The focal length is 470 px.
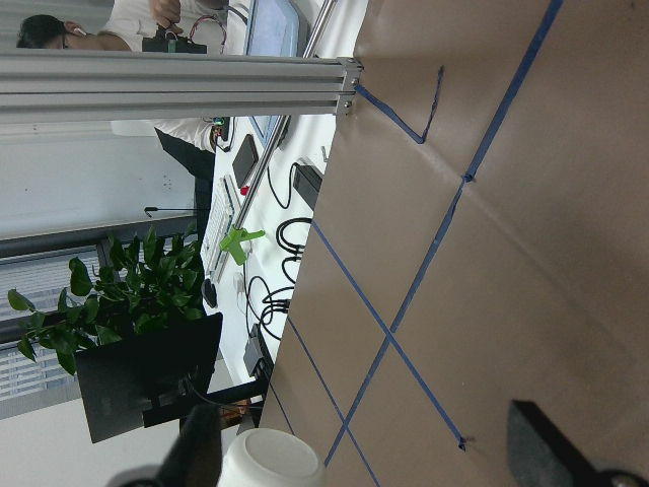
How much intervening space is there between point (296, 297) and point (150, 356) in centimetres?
42.1

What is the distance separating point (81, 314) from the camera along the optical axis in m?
2.814

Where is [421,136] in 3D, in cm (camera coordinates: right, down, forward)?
(10.3, -11.7, 51.5)

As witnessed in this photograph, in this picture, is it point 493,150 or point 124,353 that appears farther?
point 124,353

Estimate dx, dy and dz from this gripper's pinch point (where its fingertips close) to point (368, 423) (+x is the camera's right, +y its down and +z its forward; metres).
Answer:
(0.052, 0.215, 0.554)

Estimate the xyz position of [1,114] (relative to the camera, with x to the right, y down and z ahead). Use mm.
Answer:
(-295, -118, 426)

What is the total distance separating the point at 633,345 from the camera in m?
0.350

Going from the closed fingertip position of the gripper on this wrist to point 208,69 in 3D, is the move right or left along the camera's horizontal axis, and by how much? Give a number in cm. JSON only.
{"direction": "left", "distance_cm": 13.5}

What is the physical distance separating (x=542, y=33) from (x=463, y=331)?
0.292 metres

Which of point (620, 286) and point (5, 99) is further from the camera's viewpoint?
point (5, 99)

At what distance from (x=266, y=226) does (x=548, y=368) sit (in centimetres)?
81.1

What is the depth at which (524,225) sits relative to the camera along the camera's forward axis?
1.367 ft

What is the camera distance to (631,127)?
32.8 centimetres

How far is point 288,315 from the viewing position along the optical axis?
918 mm

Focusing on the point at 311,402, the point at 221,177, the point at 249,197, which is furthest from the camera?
the point at 221,177

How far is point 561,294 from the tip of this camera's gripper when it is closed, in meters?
0.301

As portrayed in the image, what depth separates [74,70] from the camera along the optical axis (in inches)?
17.06

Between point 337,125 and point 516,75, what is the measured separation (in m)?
0.292

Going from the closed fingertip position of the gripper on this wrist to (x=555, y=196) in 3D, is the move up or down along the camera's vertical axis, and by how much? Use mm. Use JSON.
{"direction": "up", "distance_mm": 96}

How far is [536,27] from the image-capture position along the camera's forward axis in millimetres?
378

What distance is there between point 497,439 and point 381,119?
37.7 cm

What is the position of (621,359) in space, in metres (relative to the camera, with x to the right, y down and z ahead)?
(0.226, 0.089, 0.360)

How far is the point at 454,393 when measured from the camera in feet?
1.746

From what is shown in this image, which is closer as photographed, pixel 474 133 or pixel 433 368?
pixel 474 133

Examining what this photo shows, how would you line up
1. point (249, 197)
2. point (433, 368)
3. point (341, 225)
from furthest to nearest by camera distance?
point (249, 197) → point (341, 225) → point (433, 368)

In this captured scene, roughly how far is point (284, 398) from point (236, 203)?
1.775 ft

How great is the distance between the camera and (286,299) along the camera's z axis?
1004mm
